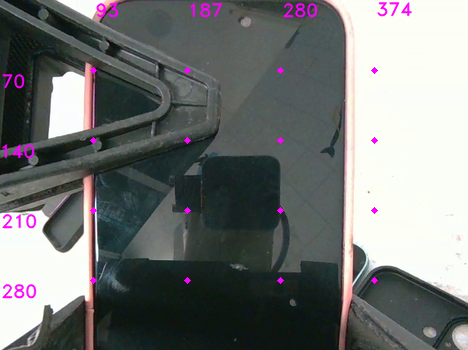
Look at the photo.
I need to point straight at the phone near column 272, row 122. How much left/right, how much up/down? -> Move the gripper 0.6 in to the right and 2.1 in up.
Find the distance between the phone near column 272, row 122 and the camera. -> The camera is 3.4 in from the phone near column 272, row 122.
